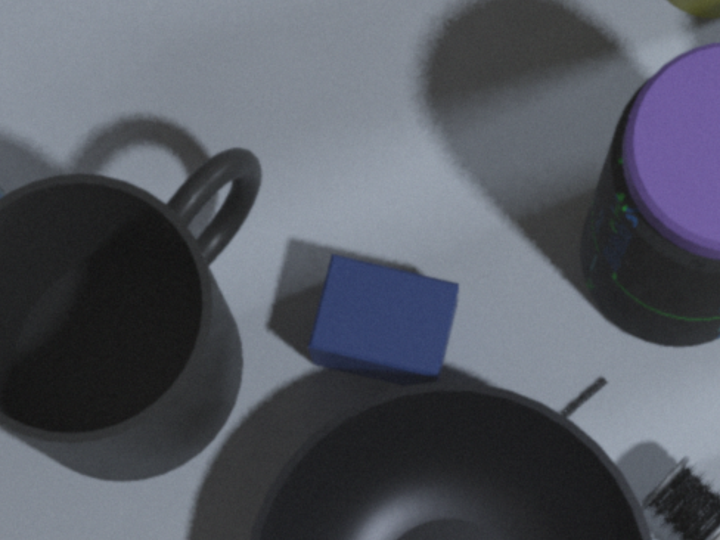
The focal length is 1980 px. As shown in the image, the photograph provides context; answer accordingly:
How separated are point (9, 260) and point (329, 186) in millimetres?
126

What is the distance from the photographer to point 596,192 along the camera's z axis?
2.114 ft

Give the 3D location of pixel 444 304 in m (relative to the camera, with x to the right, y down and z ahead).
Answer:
(0.029, 0.012, 0.675)

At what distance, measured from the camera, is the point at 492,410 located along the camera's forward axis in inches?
26.37

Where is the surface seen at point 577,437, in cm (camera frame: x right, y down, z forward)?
(7.2, 5.5, 65.3)

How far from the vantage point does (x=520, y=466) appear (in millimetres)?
685

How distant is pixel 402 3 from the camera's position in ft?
2.426

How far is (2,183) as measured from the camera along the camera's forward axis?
729 mm

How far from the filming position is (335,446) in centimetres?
66.9

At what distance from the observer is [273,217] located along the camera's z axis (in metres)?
0.723

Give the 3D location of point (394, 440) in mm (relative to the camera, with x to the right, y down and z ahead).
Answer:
(12, 59, 682)

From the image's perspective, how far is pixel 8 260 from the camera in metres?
0.659

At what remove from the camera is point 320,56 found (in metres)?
0.736
